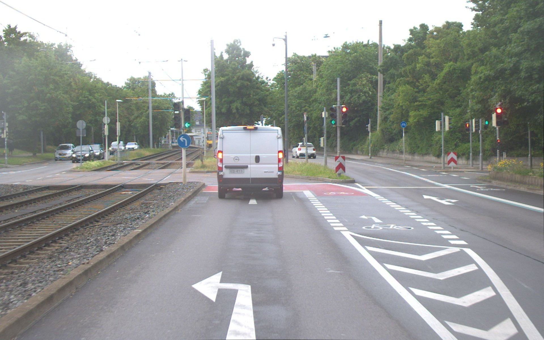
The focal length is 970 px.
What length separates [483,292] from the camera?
1051 cm

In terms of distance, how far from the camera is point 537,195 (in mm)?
30972

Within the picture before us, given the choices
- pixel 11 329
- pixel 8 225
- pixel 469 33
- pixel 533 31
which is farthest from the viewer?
pixel 469 33

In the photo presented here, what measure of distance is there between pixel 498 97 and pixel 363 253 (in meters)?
31.5

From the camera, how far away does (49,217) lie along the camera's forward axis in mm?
24455

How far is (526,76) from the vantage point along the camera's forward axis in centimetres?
3785

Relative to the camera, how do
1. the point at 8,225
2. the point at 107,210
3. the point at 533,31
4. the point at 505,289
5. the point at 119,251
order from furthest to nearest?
the point at 533,31
the point at 107,210
the point at 8,225
the point at 119,251
the point at 505,289

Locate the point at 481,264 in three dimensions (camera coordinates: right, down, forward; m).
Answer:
(2.83, 1.30, 13.02)

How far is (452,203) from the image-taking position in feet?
88.7

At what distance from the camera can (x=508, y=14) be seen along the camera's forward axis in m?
42.7

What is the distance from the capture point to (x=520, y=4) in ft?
144

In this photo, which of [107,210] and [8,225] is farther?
[107,210]

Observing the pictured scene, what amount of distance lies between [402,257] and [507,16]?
93.9 feet

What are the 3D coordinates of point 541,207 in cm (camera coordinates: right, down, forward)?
(709, 105, 2538)

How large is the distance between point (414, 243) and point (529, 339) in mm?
7935

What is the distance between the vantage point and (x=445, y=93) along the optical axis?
6848 centimetres

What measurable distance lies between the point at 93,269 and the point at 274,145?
17.9 metres

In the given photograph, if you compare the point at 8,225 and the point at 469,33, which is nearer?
the point at 8,225

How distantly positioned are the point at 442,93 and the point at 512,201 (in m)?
43.1

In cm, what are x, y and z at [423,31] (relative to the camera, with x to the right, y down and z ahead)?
(1193, -1045, 7574)

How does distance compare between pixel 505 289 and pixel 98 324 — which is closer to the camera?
pixel 98 324

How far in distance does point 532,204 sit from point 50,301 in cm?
1961

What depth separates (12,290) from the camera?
10.7 m
